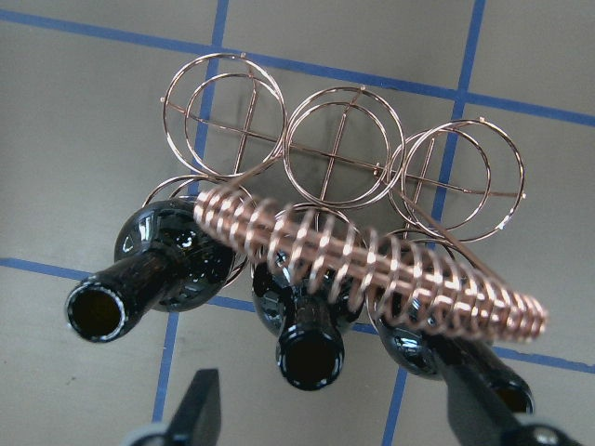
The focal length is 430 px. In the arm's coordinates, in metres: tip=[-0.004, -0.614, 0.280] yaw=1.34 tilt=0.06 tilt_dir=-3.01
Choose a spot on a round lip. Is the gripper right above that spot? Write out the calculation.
Round lip: at (309, 357)
Going straight down, the gripper lands at: (330, 370)
Gap right in the image ~ -0.008 m
Gap up in the image ~ 0.005 m
Image right, in the arm's axes = (cos(yaw), sin(yaw)) = (cos(1.34), sin(1.34)) = (0.229, 0.973)
Image up, in the arm's axes = (-sin(yaw), cos(yaw)) = (-0.973, 0.229)
Move = gap right * image right + gap up * image up = -0.008 * (0.229, 0.973) + 0.005 * (-0.973, 0.229) = (-0.007, -0.007) m
Target = tip + move = (-0.004, -0.614) + (-0.007, -0.007) = (-0.011, -0.621) m
Distance to move = sqrt((-0.007)**2 + (-0.007)**2) = 0.010 m
Lined up (within 0.02 m)? 0.010 < 0.02, so yes
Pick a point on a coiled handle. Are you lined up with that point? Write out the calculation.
Coiled handle: at (372, 265)
Going straight down, the gripper lands at: (330, 370)
Gap right in the image ~ 0.007 m
Gap up in the image ~ 0.051 m
Image right, in the arm's axes = (cos(yaw), sin(yaw)) = (cos(1.34), sin(1.34)) = (0.229, 0.973)
Image up, in the arm's axes = (-sin(yaw), cos(yaw)) = (-0.973, 0.229)
Move = gap right * image right + gap up * image up = 0.007 * (0.229, 0.973) + 0.051 * (-0.973, 0.229) = (-0.048, 0.018) m
Target = tip + move = (-0.004, -0.614) + (-0.048, 0.018) = (-0.052, -0.596) m
Distance to move = sqrt((-0.048)**2 + 0.018**2) = 0.051 m
Lined up (within 0.02 m)? 0.051 >= 0.02, so no
